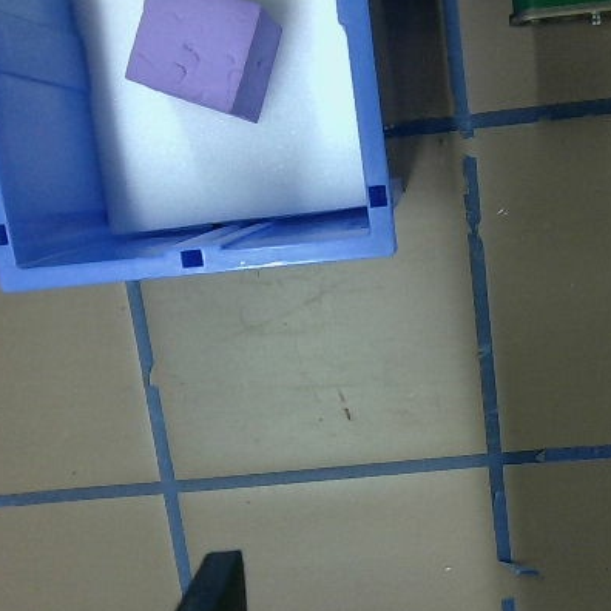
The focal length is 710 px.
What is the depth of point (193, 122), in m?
0.441
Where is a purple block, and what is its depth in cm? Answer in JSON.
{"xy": [204, 50], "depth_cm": 37.7}
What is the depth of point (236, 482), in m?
0.527
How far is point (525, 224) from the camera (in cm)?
47.9
